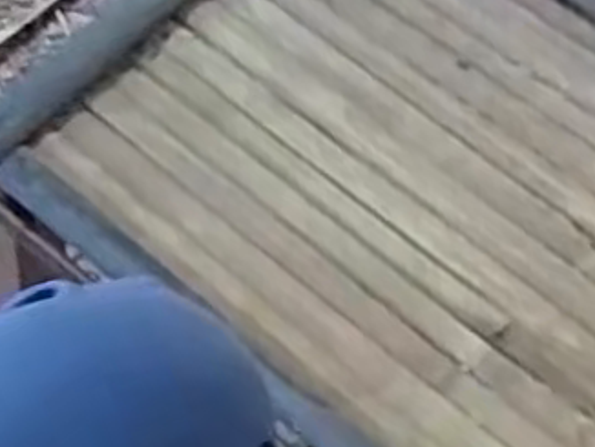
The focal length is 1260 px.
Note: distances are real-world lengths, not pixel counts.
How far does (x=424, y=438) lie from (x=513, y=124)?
0.191 metres

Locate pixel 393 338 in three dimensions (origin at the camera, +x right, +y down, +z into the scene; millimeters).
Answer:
(47, 57, 629)

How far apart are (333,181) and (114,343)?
249 mm

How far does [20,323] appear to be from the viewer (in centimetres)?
43.5

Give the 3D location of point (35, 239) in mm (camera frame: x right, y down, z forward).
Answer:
(-133, 8, 636)

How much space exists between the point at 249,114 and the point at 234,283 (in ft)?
0.328

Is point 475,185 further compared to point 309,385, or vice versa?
point 475,185

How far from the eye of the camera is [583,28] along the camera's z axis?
0.731 meters

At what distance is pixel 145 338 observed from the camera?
44.0 cm

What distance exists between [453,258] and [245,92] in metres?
0.142

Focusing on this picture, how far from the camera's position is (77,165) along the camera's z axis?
632 mm

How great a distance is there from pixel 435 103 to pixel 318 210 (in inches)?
3.90

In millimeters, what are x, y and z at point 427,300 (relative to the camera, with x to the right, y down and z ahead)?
(66, 38, 639)

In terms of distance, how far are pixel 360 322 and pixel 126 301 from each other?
8.24 inches

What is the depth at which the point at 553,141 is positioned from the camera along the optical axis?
2.286 feet

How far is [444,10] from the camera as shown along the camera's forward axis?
2.368 feet

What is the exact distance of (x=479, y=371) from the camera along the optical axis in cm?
62.6

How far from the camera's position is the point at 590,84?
2.362 ft

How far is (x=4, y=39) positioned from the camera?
107.8cm
